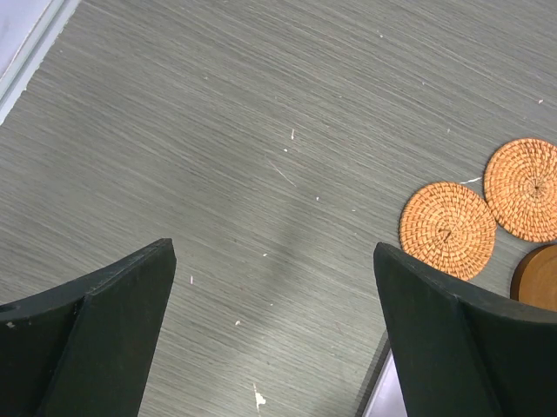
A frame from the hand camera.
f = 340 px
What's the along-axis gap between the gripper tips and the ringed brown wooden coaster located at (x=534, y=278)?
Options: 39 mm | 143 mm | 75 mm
75 mm

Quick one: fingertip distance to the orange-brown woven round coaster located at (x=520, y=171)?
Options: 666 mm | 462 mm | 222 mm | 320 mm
320 mm

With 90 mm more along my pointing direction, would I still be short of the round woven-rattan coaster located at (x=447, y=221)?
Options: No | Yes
Yes

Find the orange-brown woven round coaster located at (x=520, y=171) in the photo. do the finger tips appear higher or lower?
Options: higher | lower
lower

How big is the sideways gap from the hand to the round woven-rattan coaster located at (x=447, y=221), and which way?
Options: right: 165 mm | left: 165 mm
right: 165 mm

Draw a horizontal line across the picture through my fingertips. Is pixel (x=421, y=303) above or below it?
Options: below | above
below

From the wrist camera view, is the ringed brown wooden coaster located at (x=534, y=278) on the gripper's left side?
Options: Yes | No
No

